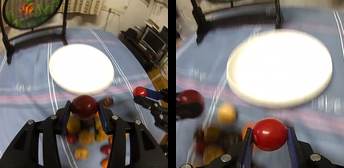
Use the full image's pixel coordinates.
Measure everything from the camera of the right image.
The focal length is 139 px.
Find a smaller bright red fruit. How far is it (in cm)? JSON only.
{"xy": [270, 134], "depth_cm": 11.1}
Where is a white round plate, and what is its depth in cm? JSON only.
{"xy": [280, 67], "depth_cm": 34.2}
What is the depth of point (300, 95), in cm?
28.1
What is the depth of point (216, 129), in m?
0.244
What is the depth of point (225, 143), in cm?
23.5
